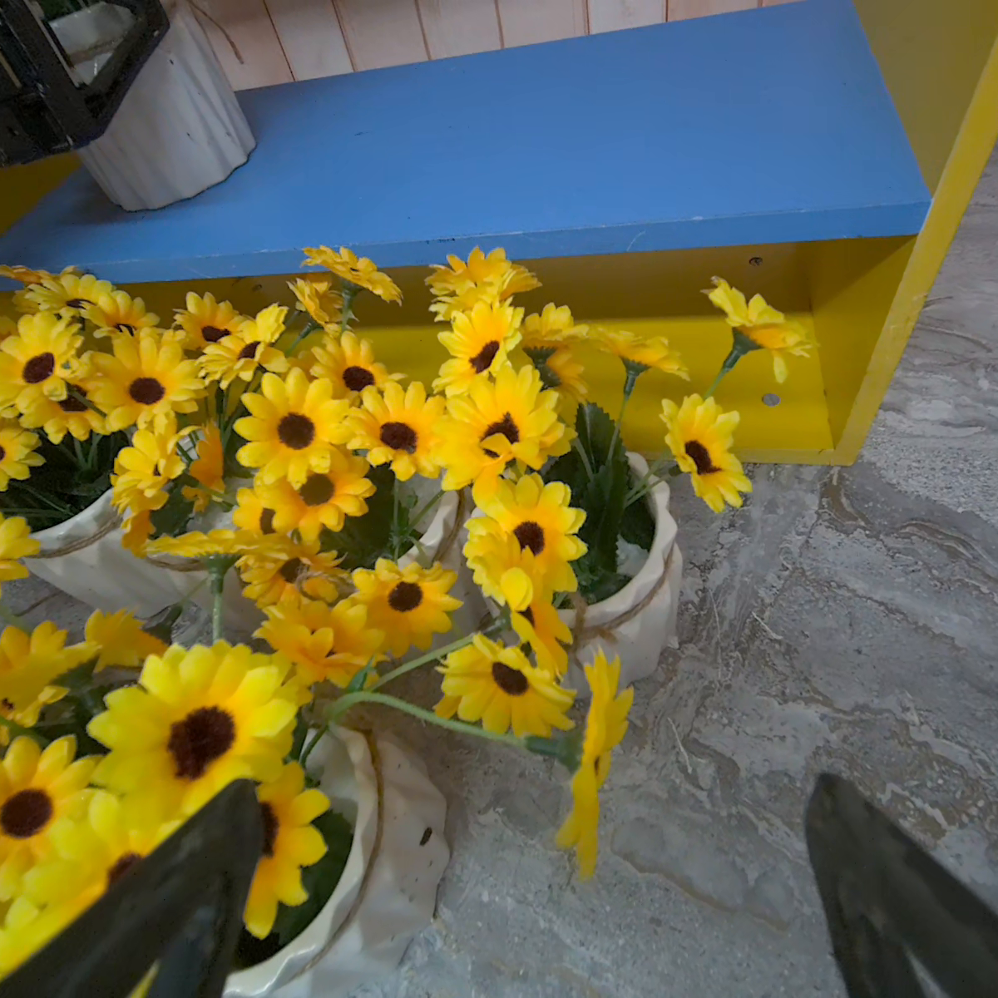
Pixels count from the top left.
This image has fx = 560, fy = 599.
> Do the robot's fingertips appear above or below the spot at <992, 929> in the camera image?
above
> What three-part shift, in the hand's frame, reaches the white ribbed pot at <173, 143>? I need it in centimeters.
20.3 centimetres left, 11.1 centimetres up and 28.9 centimetres forward
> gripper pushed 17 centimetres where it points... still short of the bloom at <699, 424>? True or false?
false
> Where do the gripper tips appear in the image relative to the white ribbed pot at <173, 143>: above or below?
below
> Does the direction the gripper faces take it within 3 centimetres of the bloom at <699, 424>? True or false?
false
